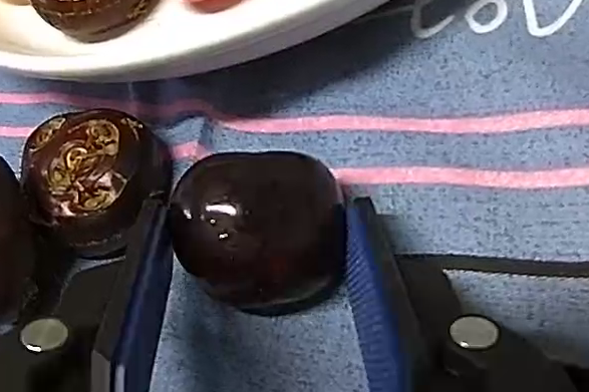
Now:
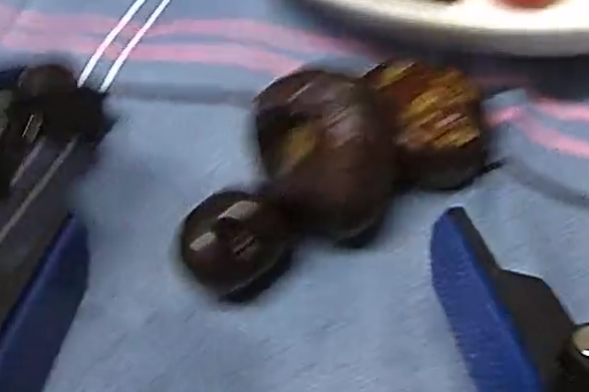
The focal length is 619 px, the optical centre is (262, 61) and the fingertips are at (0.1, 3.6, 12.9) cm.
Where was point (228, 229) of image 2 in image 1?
out of view
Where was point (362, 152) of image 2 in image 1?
out of view
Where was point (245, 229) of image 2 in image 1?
out of view
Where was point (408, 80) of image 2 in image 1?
[56, 140]
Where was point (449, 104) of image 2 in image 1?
[92, 160]
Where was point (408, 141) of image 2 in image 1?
[49, 212]
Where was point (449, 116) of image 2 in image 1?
[85, 180]
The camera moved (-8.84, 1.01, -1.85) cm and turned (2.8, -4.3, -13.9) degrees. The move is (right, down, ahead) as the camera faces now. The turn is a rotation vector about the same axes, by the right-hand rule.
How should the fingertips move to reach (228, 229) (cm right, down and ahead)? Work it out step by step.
Same point in image 1: out of view, so can't triangulate
Estimated depth: about 15.1 cm
Right of the camera = (x - centre x) * depth / focal length = (228 - 262) * 15.1 / 619 = -0.8 cm
Down from the camera = (y - centre y) * depth / focal length = (229 - 61) * 15.1 / 619 = 4.1 cm
Offset = (right, down, depth) - fingertips = (-0.8, 4.1, 15.1) - (0.1, 3.6, 12.9) = (-0.9, 0.5, 2.2) cm
Would closing now pinch that exact spot? no
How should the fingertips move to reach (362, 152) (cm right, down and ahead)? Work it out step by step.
Same point in image 1: out of view, so can't triangulate
Estimated depth: about 14.9 cm
Right of the camera = (x - centre x) * depth / focal length = (362 - 262) * 14.9 / 619 = 2.4 cm
Down from the camera = (y - centre y) * depth / focal length = (152 - 61) * 14.9 / 619 = 2.2 cm
Offset = (right, down, depth) - fingertips = (2.4, 2.2, 14.9) - (0.1, 3.6, 12.9) = (2.3, -1.4, 2.0) cm
Would closing now pinch that exact spot? no
